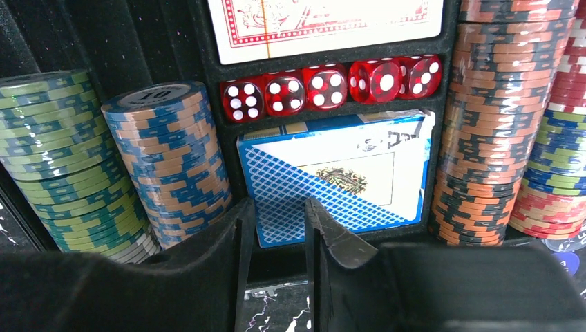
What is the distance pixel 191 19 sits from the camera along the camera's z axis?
11.0 cm

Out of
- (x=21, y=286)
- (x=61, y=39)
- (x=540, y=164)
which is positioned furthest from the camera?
(x=540, y=164)

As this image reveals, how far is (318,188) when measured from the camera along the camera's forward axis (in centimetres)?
14.7

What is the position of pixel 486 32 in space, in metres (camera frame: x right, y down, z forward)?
(0.072, -0.051, 0.110)

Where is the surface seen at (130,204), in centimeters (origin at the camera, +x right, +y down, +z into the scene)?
(-7.4, 1.6, 13.4)

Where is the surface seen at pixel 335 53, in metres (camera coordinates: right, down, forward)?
(0.017, -0.047, 0.123)

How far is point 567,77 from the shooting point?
4.94 inches

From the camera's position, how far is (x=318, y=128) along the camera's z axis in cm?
13.4

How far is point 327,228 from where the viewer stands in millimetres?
100

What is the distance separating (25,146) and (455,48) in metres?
0.169

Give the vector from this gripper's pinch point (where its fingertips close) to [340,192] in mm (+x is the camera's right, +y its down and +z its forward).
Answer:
(31, -6, 1)

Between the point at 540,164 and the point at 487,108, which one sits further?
the point at 540,164

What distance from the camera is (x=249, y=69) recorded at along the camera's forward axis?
121mm

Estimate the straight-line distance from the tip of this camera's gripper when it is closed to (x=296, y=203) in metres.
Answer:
0.010

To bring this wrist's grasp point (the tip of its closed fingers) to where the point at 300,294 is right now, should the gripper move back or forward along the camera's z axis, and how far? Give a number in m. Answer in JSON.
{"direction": "forward", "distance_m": 0.078}

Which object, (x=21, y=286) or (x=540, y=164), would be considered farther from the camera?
(x=540, y=164)

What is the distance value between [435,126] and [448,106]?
0.036 ft

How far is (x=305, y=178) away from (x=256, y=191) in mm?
24

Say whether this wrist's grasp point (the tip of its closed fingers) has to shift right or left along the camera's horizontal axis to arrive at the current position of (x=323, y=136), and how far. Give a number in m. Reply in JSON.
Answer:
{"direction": "right", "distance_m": 0.021}

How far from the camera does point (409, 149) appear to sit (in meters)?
0.142

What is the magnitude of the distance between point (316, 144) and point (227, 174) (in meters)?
0.044

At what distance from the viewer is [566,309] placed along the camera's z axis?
0.030m

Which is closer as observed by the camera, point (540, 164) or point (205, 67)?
point (205, 67)

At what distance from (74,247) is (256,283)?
0.275ft

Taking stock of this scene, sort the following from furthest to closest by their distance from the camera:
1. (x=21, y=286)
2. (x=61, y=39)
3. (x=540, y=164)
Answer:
1. (x=540, y=164)
2. (x=61, y=39)
3. (x=21, y=286)

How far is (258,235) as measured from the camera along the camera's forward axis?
15.9cm
